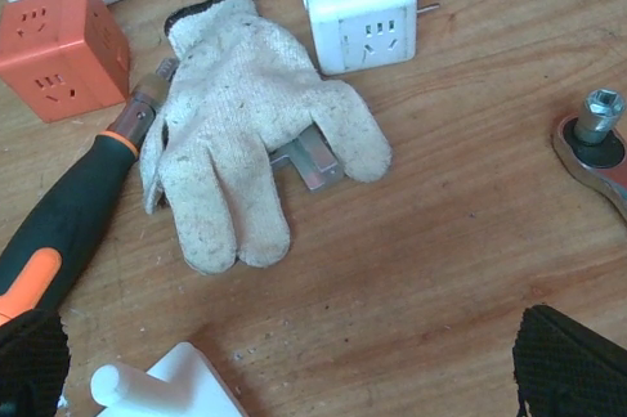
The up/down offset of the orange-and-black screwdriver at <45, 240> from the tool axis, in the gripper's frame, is 0.07 m down.
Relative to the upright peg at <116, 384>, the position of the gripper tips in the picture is higher.
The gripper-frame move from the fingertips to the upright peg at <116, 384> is 0.06 m to the left, 0.06 m down and 0.04 m forward.
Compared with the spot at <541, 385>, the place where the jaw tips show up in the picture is higher.
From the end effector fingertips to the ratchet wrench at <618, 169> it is 0.21 m.
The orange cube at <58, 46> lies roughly 0.25 m from the fingertips.
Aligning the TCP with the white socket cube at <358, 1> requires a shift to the right.
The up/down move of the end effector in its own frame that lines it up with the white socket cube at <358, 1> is 0.03 m up.
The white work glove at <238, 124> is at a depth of 0.25 m.
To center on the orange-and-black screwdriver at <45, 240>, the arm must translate left.
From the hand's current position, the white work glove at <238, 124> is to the left.
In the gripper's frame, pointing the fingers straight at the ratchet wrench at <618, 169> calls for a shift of 0.15 m to the right and 0.04 m down.
